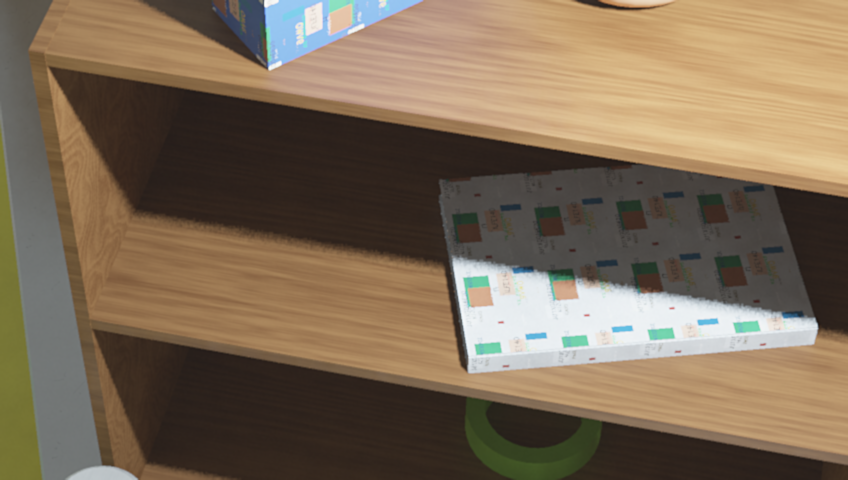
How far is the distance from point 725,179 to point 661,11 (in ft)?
0.79

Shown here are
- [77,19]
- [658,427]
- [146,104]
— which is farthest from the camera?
[146,104]

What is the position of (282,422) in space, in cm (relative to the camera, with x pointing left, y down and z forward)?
(10.8, 13.9, 155.2)

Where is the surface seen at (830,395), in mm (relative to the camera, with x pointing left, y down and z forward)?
(-256, 98, 1282)

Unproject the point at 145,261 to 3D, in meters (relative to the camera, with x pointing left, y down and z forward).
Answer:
(0.185, 0.014, 1.347)

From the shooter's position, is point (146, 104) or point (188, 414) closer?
point (146, 104)

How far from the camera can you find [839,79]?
1.13 metres

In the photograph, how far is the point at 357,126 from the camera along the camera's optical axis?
143.3 cm

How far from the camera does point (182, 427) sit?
154.7 cm

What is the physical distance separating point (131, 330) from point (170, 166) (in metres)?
0.14

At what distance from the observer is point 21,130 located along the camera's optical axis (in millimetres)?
1767

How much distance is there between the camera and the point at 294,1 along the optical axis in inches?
43.56

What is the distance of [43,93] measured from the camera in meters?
1.16

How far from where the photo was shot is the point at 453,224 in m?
1.35

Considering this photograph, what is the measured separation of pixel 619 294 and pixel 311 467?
0.33m

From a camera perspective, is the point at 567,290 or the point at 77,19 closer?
the point at 77,19

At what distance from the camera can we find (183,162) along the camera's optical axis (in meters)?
1.41

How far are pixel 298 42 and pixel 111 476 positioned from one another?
1.296ft

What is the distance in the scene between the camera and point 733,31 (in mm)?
1159

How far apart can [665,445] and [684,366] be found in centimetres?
25.9

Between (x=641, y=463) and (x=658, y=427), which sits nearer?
(x=658, y=427)

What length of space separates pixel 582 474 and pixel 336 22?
515 millimetres

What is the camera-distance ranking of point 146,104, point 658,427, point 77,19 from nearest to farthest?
point 77,19 → point 658,427 → point 146,104
